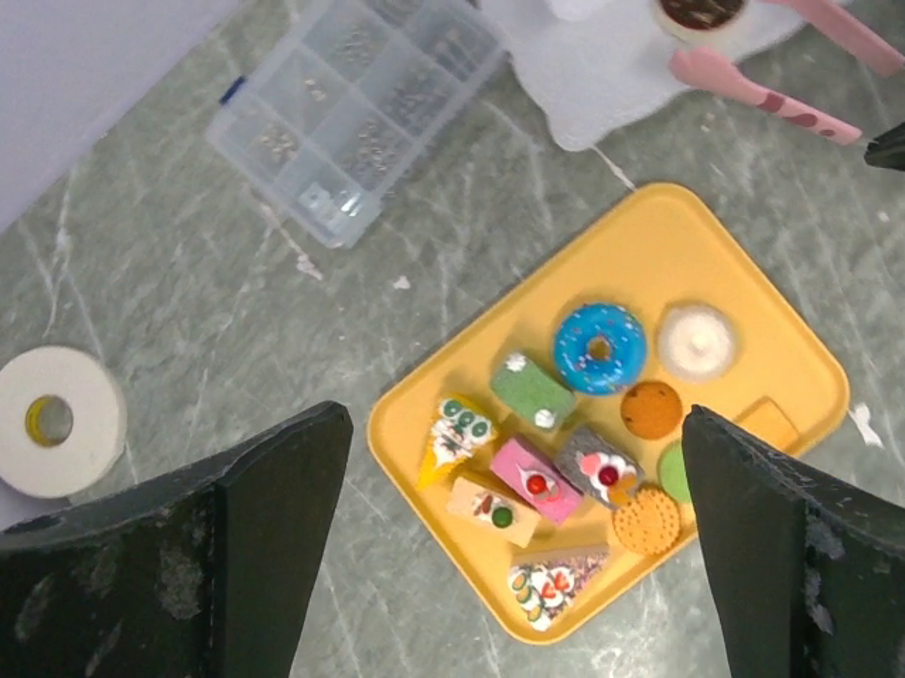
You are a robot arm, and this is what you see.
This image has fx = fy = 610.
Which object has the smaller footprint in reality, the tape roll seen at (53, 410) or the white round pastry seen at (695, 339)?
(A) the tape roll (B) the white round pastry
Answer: B
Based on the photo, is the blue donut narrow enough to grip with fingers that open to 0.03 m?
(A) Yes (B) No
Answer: B
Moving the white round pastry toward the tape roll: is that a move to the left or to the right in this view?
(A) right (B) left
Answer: B
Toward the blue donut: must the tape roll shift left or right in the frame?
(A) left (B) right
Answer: B
